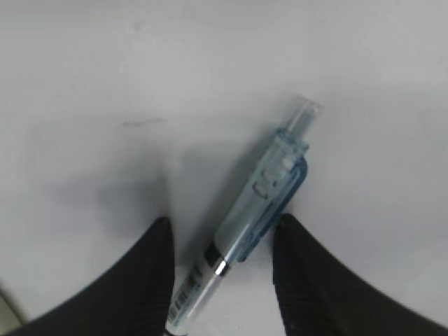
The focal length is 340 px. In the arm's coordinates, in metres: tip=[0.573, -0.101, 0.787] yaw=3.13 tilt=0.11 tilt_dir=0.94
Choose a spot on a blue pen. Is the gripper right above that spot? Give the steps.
Blue pen: at (260, 203)
Spot straight below the gripper: (222, 226)
Error right in the picture ~ 0.012 m
Error up in the picture ~ 0.016 m
Picture right, in the arm's axes = (cos(yaw), sin(yaw)) = (cos(3.13), sin(3.13)) = (-1.000, 0.012)
Picture up, in the arm's axes = (-sin(yaw), cos(yaw)) = (-0.012, -1.000)
Move = error right * picture right + error up * picture up = 0.012 * (-1.000, 0.012) + 0.016 * (-0.012, -1.000) = (-0.012, -0.016) m
New position = tip + move = (0.573, -0.101) + (-0.012, -0.016) = (0.561, -0.117) m
Distance to move = sqrt((-0.012)**2 + (-0.016)**2) = 0.02000 m
Lined up (within 0.02 m)? 0.02000 >= 0.02, so no
